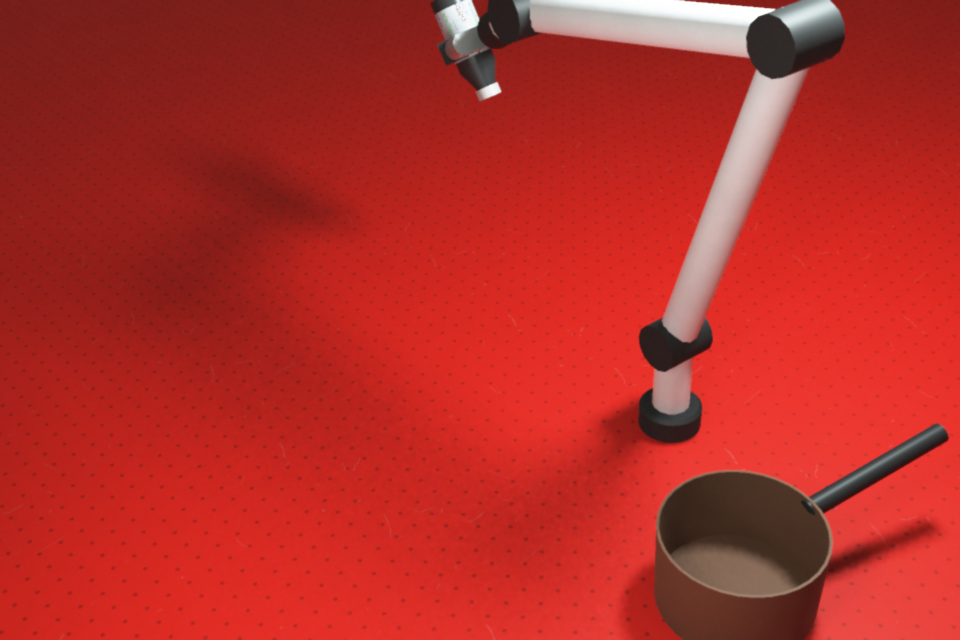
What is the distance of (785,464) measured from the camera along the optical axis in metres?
1.351

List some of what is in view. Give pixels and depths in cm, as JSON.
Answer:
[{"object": "pot", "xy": [755, 548], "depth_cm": 124.4}]

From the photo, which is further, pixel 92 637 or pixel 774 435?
pixel 774 435

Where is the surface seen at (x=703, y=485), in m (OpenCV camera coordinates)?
(0.233, 0.173, 1.214)

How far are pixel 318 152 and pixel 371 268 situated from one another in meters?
0.389

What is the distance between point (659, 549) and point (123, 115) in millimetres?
1459

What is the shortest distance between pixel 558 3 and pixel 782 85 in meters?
0.264

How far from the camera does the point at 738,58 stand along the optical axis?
2.267m

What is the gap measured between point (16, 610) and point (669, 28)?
2.913 ft

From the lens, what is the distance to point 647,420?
1381mm

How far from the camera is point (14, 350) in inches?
62.55

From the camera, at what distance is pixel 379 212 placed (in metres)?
1.848

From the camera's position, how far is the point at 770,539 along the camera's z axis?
1.242 metres

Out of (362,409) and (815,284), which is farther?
(815,284)

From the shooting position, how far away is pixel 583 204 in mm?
1843

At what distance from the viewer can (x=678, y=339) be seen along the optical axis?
1.305m

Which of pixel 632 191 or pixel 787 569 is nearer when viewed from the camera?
pixel 787 569

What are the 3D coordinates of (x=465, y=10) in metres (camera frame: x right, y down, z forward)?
(-0.018, -0.383, 1.442)
